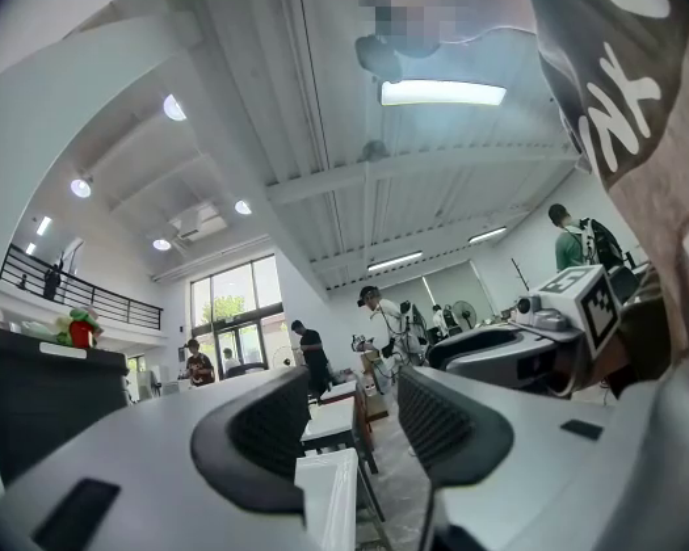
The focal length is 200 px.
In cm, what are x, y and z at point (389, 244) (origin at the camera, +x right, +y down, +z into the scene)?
(87.0, -60.4, 379.1)

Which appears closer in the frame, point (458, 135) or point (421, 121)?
point (421, 121)

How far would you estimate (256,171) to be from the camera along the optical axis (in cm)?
160.2

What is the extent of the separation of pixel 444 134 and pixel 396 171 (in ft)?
2.371

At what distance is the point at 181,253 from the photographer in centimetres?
553.3

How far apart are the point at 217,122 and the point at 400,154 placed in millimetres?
1765

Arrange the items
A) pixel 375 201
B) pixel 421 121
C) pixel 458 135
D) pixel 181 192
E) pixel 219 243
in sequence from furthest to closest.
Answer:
pixel 219 243 > pixel 181 192 > pixel 375 201 > pixel 458 135 > pixel 421 121

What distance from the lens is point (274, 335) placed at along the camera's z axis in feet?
16.968

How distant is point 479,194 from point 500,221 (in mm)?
1514

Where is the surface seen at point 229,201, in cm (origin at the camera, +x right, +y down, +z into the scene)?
(-321.2, -204.4, 492.5)

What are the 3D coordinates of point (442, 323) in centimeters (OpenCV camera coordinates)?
(244.0, 120.3, 455.6)

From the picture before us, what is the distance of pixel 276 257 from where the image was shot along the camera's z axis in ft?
19.144

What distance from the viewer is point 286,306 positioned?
5.295 meters

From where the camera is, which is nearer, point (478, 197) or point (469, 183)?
point (469, 183)

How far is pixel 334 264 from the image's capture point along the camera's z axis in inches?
148.02

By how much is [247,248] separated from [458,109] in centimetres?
620.7

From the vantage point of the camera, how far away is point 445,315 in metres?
4.624

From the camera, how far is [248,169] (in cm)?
139.9

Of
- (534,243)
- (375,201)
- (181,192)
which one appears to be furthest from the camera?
(181,192)

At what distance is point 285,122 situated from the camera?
1.342m

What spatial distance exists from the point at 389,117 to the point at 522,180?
3.404m

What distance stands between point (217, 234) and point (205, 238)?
0.468 metres

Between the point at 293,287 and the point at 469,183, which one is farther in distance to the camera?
the point at 293,287
